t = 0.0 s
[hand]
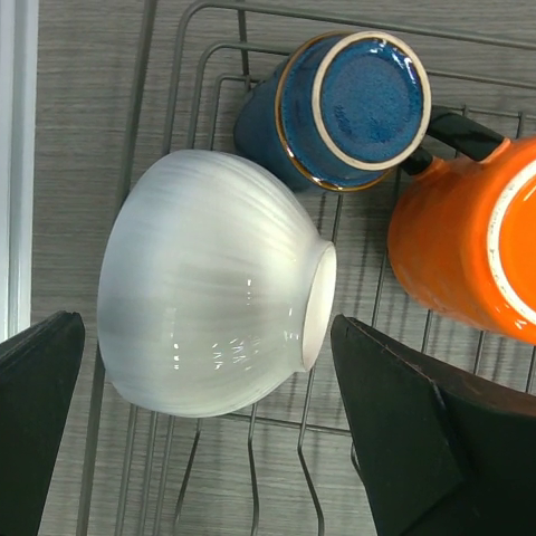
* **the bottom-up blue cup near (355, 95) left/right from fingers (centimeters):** right: 5.5
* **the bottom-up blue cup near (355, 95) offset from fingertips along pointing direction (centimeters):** 7.1
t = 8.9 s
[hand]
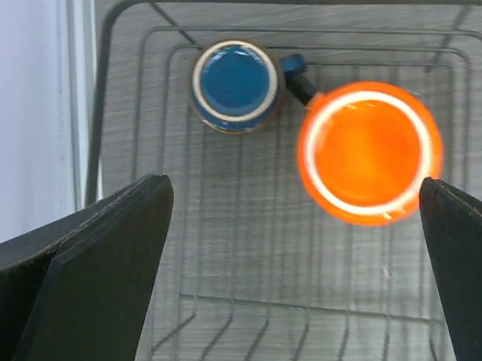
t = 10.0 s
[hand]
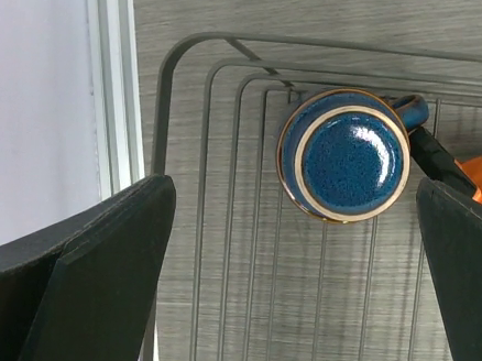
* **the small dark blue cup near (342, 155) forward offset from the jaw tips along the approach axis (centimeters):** 2.8
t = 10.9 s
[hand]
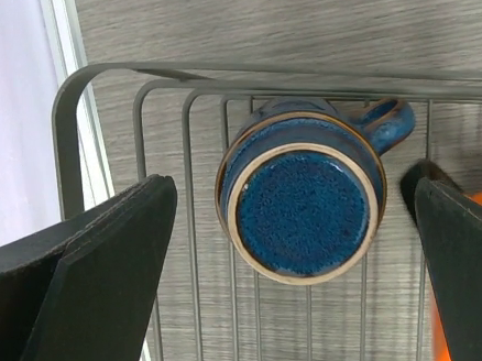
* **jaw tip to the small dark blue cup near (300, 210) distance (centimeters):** 1.1
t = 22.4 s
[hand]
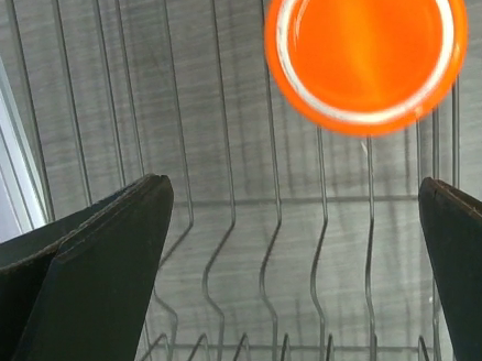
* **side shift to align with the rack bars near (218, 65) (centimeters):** left: 5.3
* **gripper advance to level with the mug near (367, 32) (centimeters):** 6.0
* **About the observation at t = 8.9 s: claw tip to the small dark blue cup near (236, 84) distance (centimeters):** 12.9
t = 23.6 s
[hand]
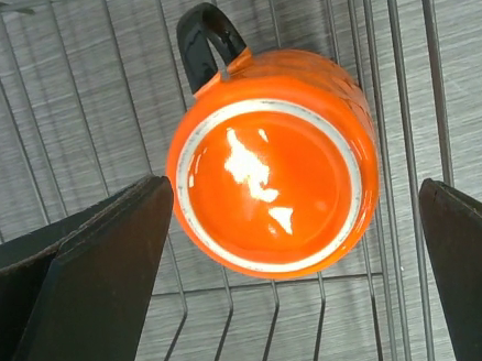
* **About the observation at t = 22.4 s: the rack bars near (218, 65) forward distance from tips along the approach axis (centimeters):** 13.9
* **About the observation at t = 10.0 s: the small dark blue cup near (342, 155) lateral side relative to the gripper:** right
